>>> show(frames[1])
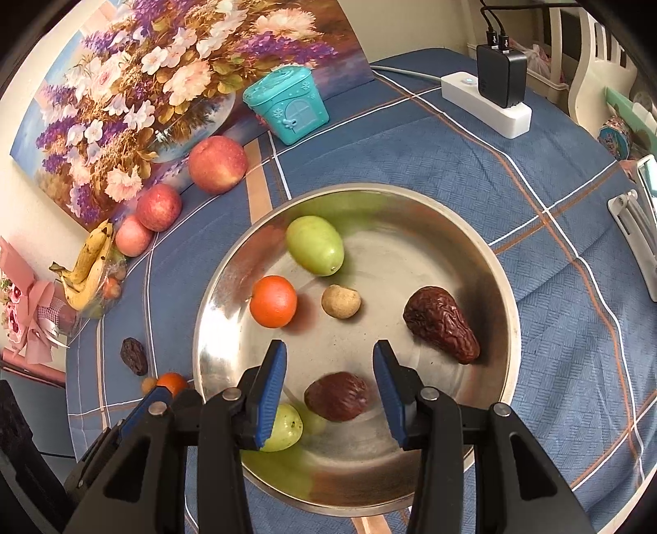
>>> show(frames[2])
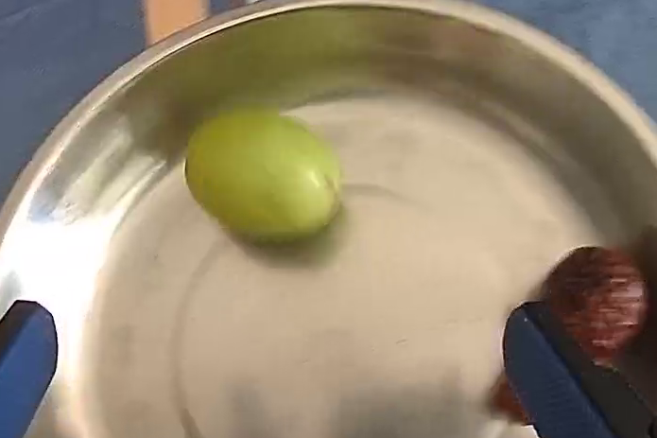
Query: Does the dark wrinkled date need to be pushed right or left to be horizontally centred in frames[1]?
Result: Right
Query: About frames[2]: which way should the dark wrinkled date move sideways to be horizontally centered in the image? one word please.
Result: Left
